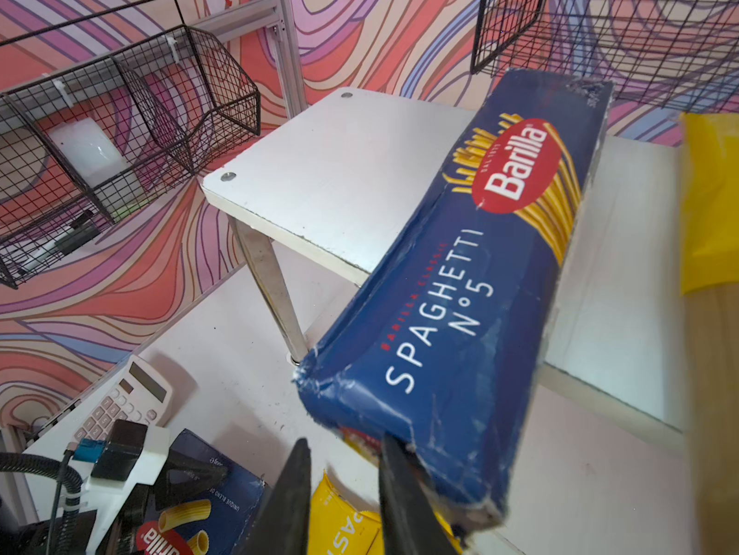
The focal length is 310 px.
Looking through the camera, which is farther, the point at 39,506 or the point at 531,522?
the point at 39,506

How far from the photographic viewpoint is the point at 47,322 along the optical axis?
457 millimetres

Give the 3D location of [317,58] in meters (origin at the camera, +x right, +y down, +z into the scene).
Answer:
(-0.103, -0.392, 0.585)

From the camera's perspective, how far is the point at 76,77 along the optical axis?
0.352 meters

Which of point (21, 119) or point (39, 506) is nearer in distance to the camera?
point (21, 119)

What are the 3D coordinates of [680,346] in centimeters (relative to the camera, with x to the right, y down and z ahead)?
(12.7, 2.6, 14.2)

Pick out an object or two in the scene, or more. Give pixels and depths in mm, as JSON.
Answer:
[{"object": "spaghetti box", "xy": [467, 313], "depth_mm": 107}]

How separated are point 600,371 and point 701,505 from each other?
43 mm

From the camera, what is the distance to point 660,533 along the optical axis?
1.088 ft

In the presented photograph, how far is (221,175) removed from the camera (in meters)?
0.242

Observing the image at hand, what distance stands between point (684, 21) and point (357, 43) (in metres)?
0.403

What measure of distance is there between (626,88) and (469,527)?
46.9 centimetres

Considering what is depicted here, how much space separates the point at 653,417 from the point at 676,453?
0.047 ft

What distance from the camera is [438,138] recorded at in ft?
0.847

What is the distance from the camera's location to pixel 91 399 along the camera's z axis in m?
0.485

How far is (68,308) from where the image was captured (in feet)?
1.556

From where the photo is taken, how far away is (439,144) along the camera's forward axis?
0.253m

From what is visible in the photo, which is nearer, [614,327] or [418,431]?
[418,431]
